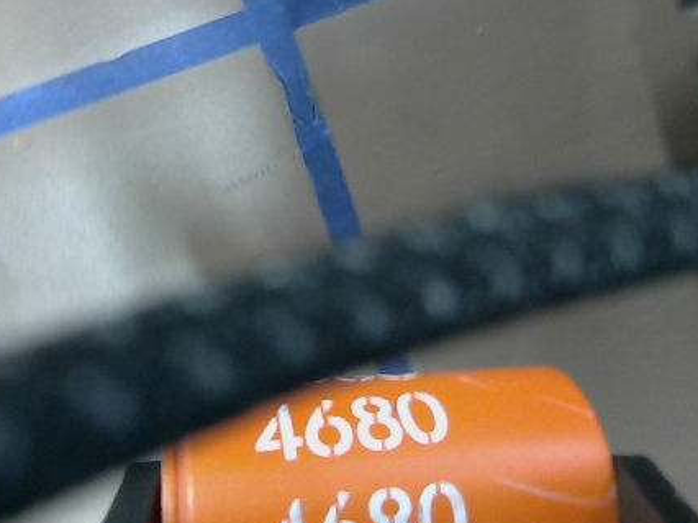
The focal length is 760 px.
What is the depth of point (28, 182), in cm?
23.6
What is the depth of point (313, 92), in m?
0.24
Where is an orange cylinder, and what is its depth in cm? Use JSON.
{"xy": [441, 486], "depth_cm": 12.5}
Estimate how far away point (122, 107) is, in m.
0.23
